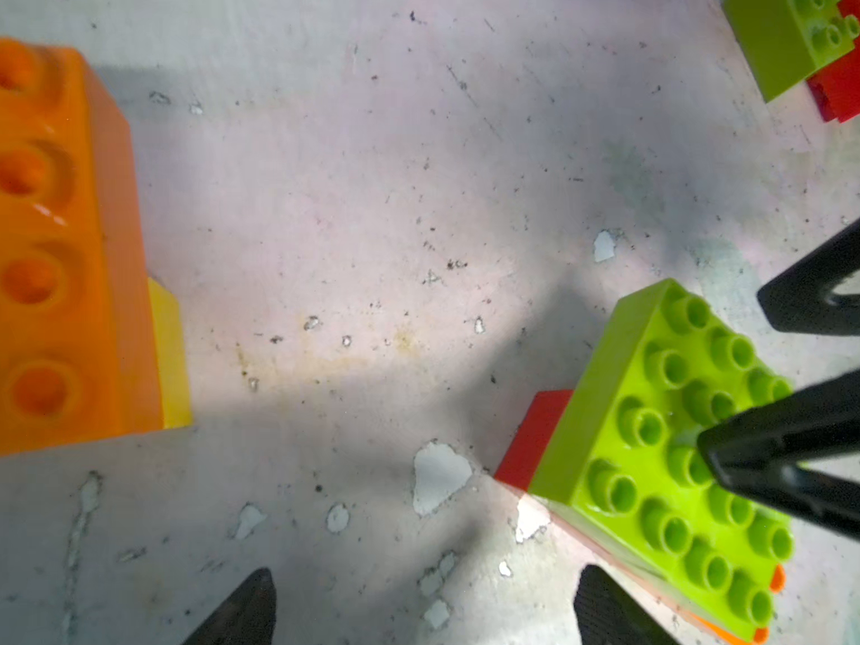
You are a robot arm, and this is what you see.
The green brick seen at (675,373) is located 80 millimeters from the end effector's fingertips.
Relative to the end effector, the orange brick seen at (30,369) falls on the left.
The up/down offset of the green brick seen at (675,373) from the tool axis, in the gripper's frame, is 41 millimeters up.
